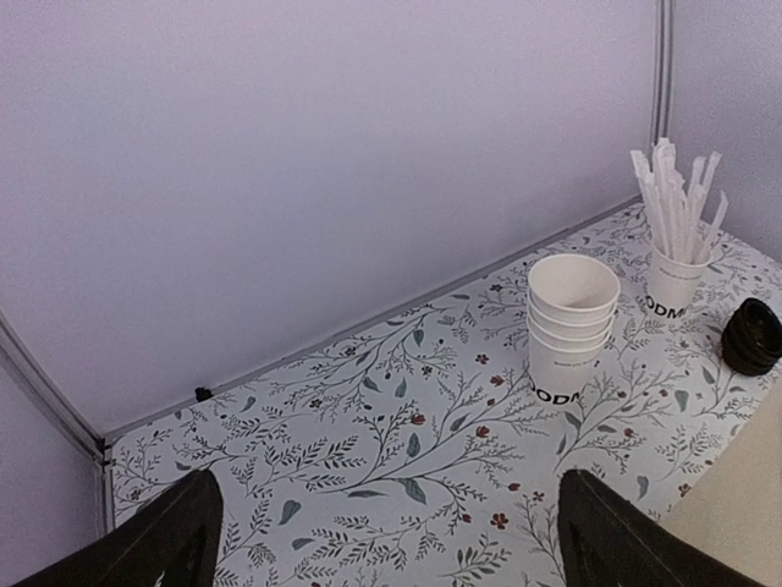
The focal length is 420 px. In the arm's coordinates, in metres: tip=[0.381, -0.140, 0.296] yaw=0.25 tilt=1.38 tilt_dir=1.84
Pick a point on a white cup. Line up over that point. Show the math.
White cup: pixel (574, 287)
Going straight down, the gripper lands: below the picture
Error right in the picture ≈ 0.169 m
Error up in the picture ≈ 0.270 m
Picture right, in the arm's axes = (cos(yaw), sin(yaw)) = (cos(0.25), sin(0.25)) = (0.969, 0.247)
Picture up, in the arm's axes = (-sin(yaw), cos(yaw)) = (-0.247, 0.969)
Move = error right × picture right + error up × picture up = 0.169 × (0.969, 0.247) + 0.270 × (-0.247, 0.969) = (0.097, 0.303) m
Goal = tip + move = (0.381, -0.140) + (0.097, 0.303) = (0.478, 0.163) m
Distance to move = √(0.097² + 0.303²) = 0.318 m
Lined up already (within 0.02 m)? 0.318 ≥ 0.02, so no
